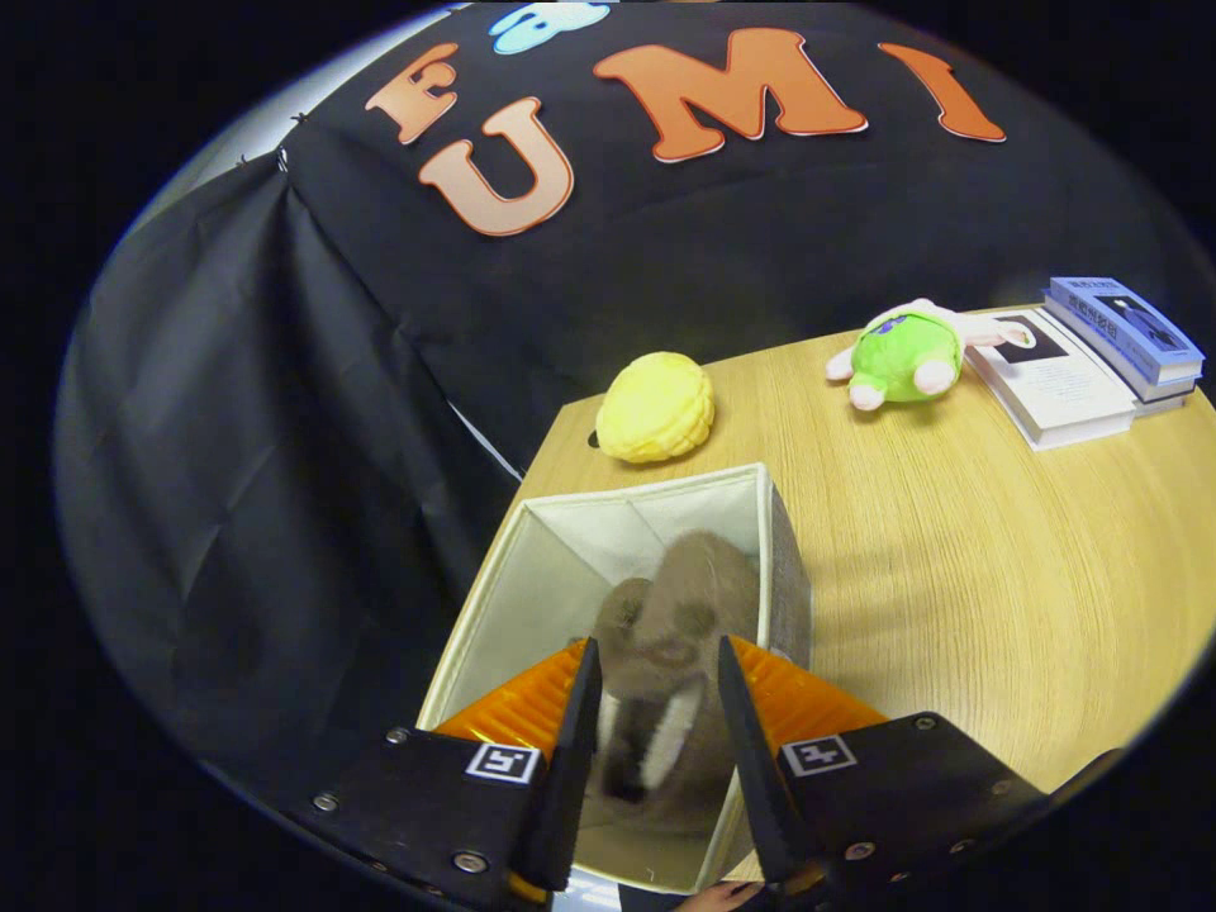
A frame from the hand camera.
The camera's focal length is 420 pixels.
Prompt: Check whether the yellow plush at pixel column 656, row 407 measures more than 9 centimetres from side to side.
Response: Yes

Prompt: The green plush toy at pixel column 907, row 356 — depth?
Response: 34.1 centimetres

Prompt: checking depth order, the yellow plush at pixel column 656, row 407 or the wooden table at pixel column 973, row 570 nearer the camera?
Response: The wooden table

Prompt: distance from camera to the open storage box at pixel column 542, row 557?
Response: 30.9 centimetres

